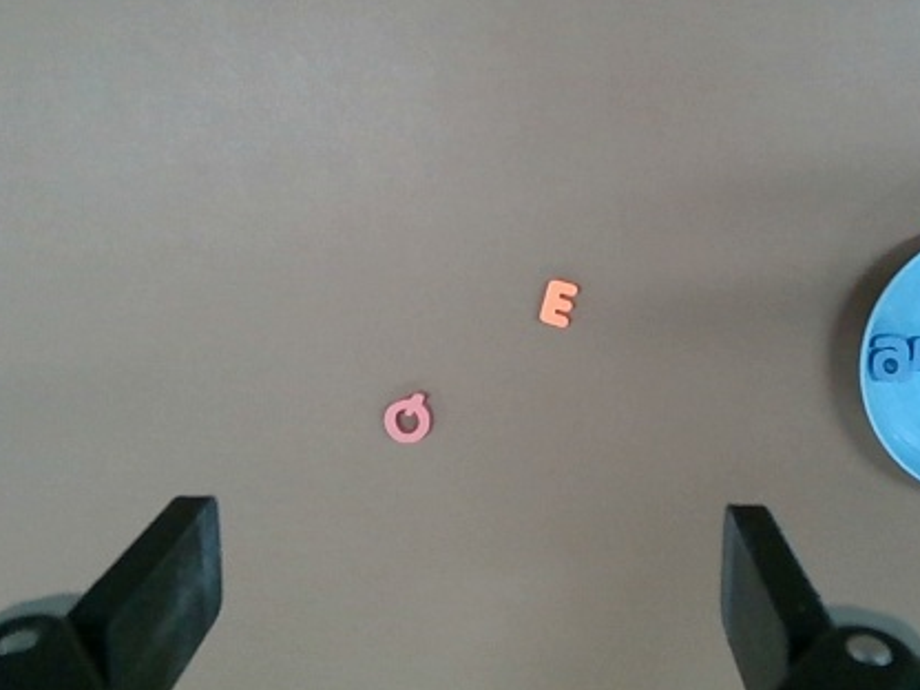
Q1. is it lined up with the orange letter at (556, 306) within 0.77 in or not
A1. no

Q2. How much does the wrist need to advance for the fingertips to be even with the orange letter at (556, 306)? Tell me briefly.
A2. Approx. 17 in.

